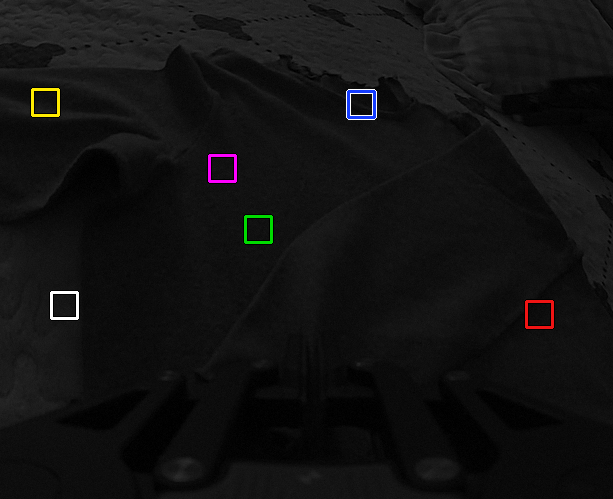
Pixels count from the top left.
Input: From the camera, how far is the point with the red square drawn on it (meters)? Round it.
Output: 0.27
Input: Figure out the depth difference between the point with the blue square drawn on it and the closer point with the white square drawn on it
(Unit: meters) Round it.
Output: 0.19
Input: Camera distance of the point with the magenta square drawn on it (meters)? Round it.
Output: 0.23
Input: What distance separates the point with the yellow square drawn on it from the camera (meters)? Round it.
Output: 0.21
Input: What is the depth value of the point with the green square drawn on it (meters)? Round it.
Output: 0.22
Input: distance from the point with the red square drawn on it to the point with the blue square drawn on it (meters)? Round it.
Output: 0.22
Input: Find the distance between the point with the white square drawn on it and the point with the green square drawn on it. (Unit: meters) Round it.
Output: 0.10
